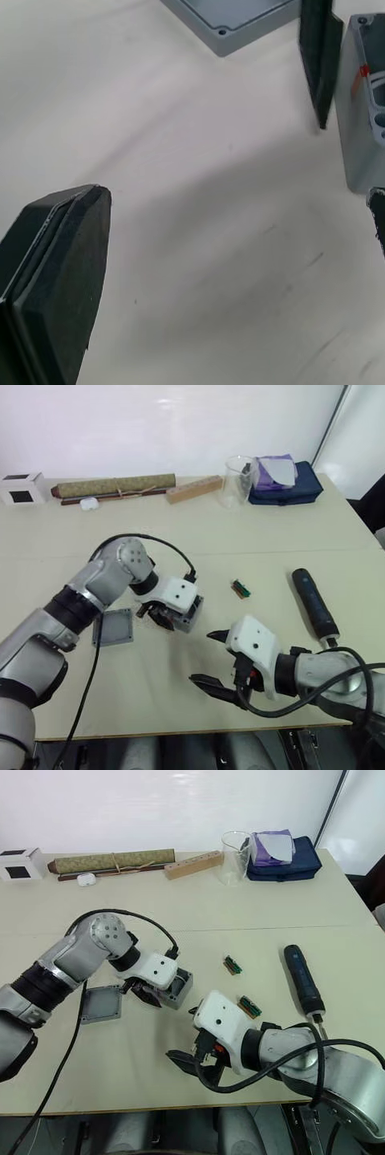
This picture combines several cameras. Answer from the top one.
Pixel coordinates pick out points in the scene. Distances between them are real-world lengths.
The straight-line distance between the point at <369, 95> and the point at <220, 226> is 3.3 inches.
In camera coordinates, the point at <245, 330> has a depth of 6.0 inches.
The distance between the camera and the point at <220, 226> comes out to 6.8 inches.
The depth at the point at <300, 111> is 7.8 inches.
